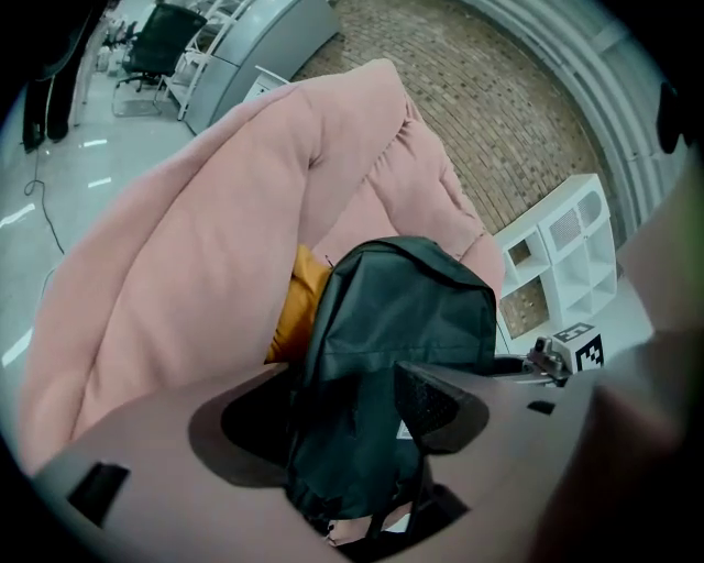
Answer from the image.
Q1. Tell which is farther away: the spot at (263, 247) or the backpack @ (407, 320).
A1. The backpack @ (407, 320)

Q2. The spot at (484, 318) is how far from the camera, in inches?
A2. 7.1 in

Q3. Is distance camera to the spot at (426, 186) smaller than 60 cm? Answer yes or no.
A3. Yes

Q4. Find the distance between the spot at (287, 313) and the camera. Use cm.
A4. 17.8 cm

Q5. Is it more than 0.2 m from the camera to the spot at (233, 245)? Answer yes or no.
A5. No

